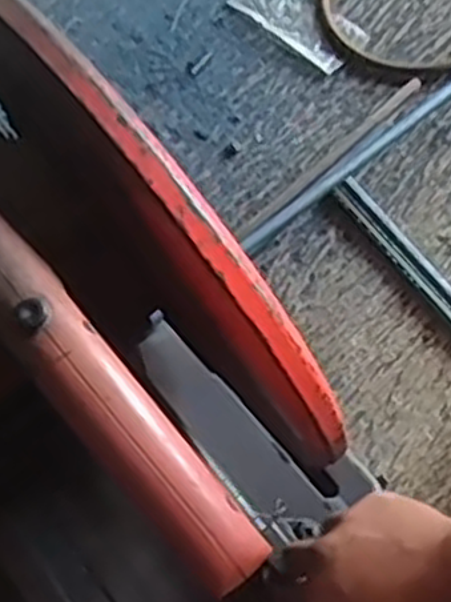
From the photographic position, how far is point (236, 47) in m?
0.94

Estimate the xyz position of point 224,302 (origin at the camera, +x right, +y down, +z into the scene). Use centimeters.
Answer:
(0.0, 0.1, 43.2)

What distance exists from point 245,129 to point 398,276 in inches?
8.58

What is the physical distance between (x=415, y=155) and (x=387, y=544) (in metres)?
0.46

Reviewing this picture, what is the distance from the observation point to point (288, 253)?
826 mm

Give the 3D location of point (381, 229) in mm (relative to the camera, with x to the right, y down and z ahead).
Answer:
(141, -64, 816)

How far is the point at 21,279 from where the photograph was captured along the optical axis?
1.333 feet

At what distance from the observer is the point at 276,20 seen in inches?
37.04

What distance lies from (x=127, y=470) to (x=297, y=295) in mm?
447

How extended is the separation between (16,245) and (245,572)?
0.18 meters

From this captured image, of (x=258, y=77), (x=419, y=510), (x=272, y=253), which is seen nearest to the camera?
(x=419, y=510)

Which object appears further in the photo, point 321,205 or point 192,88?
point 192,88

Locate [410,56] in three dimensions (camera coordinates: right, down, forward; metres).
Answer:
(0.185, -0.244, 0.898)

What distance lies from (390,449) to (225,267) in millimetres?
375

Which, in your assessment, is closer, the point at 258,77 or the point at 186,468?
the point at 186,468

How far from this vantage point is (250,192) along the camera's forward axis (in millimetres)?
863

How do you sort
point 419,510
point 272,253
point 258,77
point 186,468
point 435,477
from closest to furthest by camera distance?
point 186,468 → point 419,510 → point 435,477 → point 272,253 → point 258,77

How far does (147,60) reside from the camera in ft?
3.09

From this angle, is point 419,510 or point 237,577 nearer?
point 237,577

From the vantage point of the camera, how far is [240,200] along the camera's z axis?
2.827ft

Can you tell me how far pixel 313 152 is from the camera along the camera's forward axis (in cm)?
87.0

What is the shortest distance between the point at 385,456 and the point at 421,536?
244 mm

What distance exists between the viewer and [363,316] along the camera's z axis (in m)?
0.80
